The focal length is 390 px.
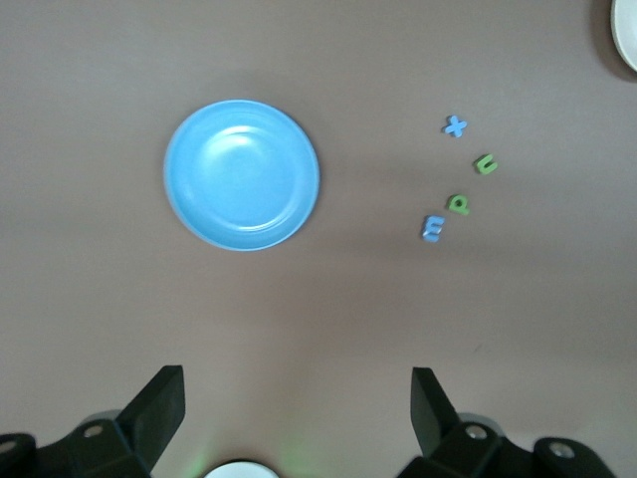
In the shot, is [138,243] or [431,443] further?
[138,243]

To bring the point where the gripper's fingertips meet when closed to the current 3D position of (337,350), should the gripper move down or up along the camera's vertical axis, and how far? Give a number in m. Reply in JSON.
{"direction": "down", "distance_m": 0.111}

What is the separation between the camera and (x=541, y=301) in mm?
627

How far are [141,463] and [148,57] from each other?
1.697 feet

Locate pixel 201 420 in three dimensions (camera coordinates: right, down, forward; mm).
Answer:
(-203, 300, 647)

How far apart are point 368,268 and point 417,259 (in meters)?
0.076

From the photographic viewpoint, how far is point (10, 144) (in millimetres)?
499

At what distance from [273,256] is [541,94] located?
0.441 metres

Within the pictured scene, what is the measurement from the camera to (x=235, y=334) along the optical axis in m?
0.603

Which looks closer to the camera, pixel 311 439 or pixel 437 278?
pixel 437 278

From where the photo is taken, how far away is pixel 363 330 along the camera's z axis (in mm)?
617

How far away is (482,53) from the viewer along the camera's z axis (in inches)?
20.02

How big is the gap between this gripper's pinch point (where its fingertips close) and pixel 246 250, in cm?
38.8

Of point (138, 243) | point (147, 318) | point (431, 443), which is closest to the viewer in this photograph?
point (431, 443)

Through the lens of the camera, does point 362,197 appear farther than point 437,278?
No

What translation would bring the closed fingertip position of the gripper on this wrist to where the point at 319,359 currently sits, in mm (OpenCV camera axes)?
(8, 128, 463)

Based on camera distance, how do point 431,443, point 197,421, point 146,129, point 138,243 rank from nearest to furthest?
1. point 431,443
2. point 146,129
3. point 138,243
4. point 197,421

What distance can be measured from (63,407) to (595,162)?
0.912m

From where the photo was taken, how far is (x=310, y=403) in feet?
2.140

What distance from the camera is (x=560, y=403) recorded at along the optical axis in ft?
2.272

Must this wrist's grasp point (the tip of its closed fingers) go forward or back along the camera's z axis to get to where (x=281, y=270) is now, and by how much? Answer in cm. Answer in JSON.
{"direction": "forward", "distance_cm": 41.3}

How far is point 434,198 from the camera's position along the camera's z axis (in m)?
0.563

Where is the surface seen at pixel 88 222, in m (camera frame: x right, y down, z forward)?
(-0.327, -0.029, 0.536)

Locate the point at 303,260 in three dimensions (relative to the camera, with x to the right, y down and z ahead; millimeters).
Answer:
(-28, 25, 575)

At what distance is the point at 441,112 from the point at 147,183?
41.4cm

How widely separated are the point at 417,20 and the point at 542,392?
645 mm

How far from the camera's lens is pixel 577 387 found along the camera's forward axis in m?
0.685
